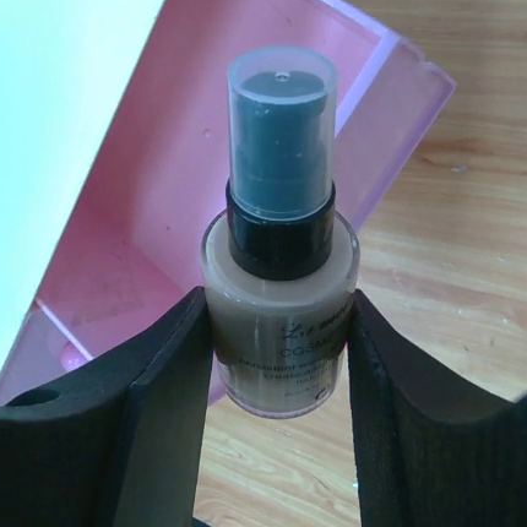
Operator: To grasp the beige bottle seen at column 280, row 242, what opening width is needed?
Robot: 0.03 m
